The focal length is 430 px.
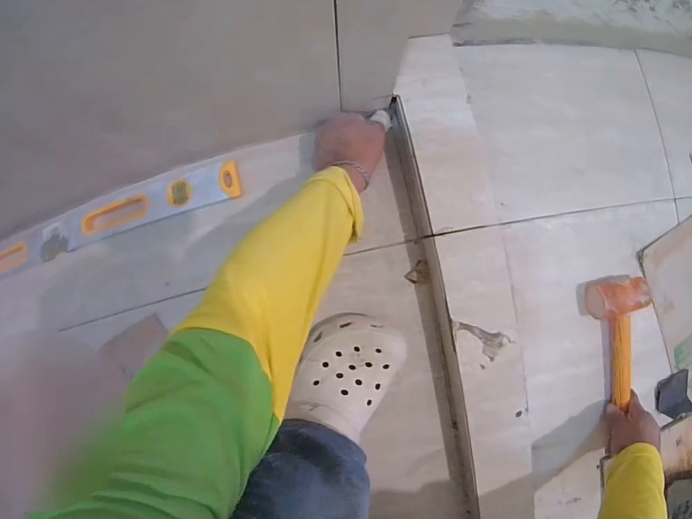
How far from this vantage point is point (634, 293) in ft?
1.612

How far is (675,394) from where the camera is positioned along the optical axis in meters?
0.532

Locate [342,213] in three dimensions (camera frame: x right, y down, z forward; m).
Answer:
(-0.003, -0.042, 0.389)

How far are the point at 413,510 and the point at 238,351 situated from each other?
477mm

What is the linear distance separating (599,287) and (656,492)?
0.284m

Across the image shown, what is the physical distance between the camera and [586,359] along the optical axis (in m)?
0.538

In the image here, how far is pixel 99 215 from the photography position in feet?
1.751

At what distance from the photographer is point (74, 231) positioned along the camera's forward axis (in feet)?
1.737

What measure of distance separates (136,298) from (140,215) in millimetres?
117

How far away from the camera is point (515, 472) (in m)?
0.487

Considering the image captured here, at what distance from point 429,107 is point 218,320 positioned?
37.4cm

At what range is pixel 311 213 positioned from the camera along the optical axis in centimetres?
35.8

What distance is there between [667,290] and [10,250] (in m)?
1.056

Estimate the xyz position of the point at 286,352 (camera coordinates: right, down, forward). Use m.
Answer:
(-0.040, 0.061, 0.278)

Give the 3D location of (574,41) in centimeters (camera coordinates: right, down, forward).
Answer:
(34.7, -35.9, 54.0)

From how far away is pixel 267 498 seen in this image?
21.3 cm

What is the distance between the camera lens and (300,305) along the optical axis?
30.5 centimetres
